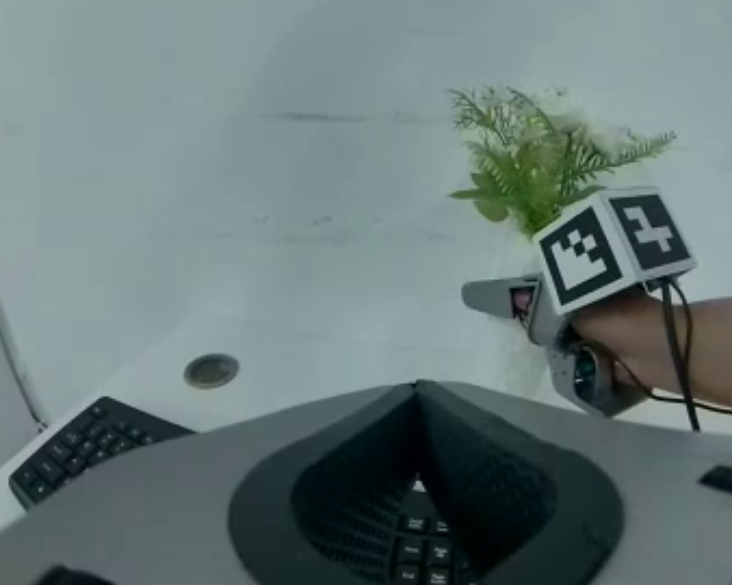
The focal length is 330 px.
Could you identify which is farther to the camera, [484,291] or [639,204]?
[484,291]

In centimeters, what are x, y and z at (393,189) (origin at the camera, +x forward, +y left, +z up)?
(39.2, -3.2, 12.8)

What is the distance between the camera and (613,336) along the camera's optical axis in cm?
19.7

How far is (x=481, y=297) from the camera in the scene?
0.958 feet

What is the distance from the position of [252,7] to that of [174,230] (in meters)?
0.36

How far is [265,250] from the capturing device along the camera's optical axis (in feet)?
1.54

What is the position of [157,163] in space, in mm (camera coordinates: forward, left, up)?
(463, 342, 188)

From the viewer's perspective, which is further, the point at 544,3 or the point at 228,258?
the point at 228,258

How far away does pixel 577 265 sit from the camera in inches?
7.52

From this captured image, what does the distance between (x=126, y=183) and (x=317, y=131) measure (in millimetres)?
375

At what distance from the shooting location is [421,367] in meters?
0.48

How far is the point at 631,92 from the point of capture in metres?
0.27

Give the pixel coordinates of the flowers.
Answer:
(538,148)

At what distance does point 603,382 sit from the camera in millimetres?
211

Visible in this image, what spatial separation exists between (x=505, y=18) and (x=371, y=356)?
490 millimetres

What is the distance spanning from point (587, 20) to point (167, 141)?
620mm

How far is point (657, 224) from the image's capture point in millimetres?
164
